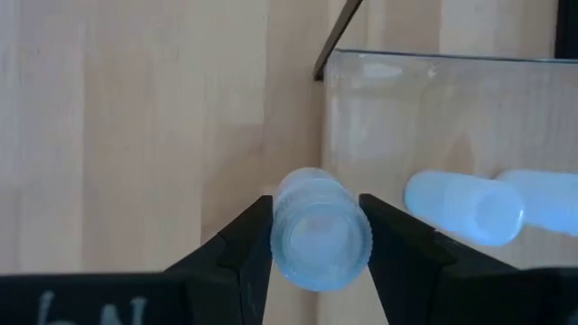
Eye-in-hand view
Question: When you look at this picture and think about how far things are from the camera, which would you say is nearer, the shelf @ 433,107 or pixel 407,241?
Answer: pixel 407,241

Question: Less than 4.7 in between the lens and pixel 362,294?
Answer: nope

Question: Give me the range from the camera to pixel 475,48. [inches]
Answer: 9.5 in

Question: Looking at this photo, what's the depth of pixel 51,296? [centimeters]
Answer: 3.6 cm

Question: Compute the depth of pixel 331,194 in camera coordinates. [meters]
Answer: 0.093 m

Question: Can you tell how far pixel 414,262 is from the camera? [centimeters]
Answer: 6.9 cm

